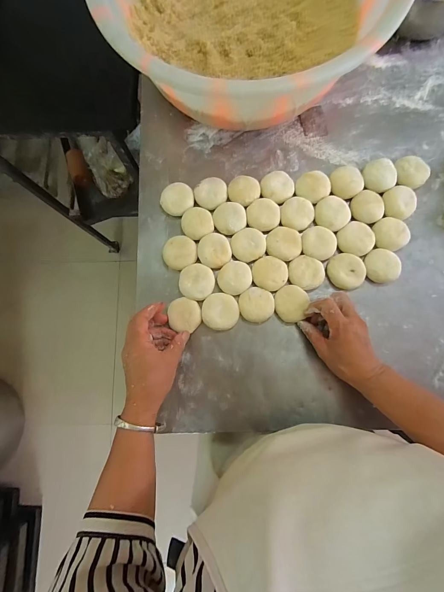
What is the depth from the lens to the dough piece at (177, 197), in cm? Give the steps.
Edges: (176, 182), (176, 217)
Real size across the view ≈ 6.1 cm
Apparent size = 217 - 182 = 35 px
Focal length ≈ 270 px
Distance = focal length · real size / apparent size = 270 · 6.1 / 35 = 47.1 cm
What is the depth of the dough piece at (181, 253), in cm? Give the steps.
Edges: (179, 235), (179, 271)
Real size across the view ≈ 6.2 cm
Apparent size = 271 - 235 = 36 px
Distance = focal length · real size / apparent size = 270 · 6.2 / 36 = 46.5 cm
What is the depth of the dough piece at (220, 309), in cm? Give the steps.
Edges: (220, 292), (220, 331)
Real size across the view ≈ 6.2 cm
Apparent size = 331 - 292 = 39 px
Distance = focal length · real size / apparent size = 270 · 6.2 / 39 = 42.9 cm
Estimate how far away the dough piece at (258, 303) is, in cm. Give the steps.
Edges: (255, 286), (255, 323)
Real size across the view ≈ 6.0 cm
Apparent size = 323 - 286 = 37 px
Distance = focal length · real size / apparent size = 270 · 6.0 / 37 = 43.8 cm
